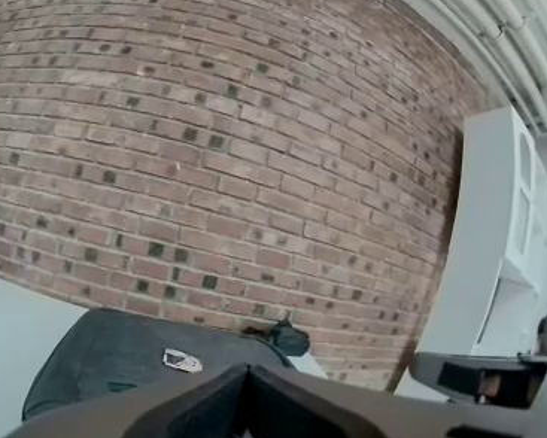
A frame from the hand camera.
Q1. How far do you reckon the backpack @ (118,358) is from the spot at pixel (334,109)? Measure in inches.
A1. 35.5

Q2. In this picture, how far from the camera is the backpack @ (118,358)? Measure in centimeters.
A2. 24.0

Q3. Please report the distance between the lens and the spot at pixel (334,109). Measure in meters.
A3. 0.767

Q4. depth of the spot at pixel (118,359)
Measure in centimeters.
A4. 23.7

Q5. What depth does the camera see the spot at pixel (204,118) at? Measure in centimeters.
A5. 63.5

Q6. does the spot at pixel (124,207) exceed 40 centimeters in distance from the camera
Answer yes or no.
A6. yes

